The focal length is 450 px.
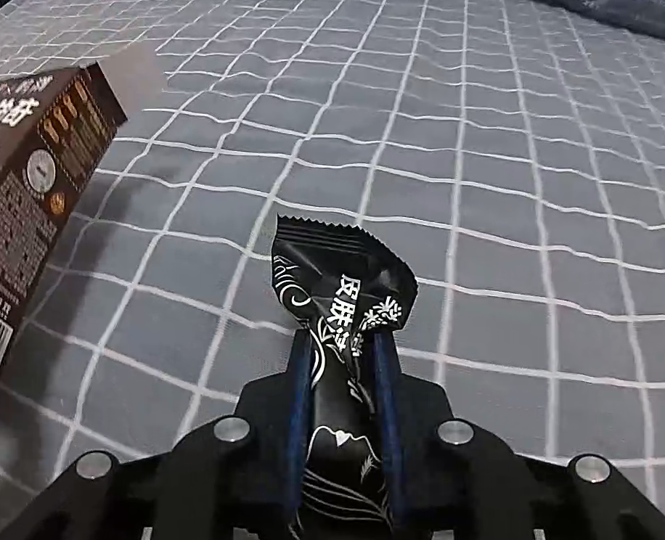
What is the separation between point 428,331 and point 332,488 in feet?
0.35

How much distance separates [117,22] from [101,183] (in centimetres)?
35.3

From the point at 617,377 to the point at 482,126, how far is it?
7.68 inches

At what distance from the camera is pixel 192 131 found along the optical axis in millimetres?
283

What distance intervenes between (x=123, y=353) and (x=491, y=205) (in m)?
0.20

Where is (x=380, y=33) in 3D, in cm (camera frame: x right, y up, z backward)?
(4.7, 23.4, -39.9)

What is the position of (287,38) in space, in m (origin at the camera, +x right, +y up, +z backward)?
(-0.045, 0.221, -0.389)

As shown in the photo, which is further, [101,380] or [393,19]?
[393,19]

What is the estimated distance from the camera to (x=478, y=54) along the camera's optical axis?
37.8 cm

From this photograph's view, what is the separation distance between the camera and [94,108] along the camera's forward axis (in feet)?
0.58

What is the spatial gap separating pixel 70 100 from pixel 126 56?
38 mm

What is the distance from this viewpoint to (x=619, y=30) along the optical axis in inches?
18.74

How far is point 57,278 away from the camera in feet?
0.67

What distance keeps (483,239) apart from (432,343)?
69 millimetres

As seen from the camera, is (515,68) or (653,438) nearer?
(653,438)

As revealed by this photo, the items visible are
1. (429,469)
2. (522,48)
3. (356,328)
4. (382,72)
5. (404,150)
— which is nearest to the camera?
(429,469)

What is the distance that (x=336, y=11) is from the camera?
17.41 inches

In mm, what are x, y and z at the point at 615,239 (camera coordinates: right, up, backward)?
(164, 15, -222)

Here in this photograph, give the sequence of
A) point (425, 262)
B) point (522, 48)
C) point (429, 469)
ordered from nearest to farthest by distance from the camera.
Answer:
1. point (429, 469)
2. point (425, 262)
3. point (522, 48)

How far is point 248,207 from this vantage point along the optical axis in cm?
23.5

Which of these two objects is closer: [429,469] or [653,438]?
[429,469]

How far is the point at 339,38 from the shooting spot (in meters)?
0.39

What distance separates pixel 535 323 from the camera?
0.620 ft
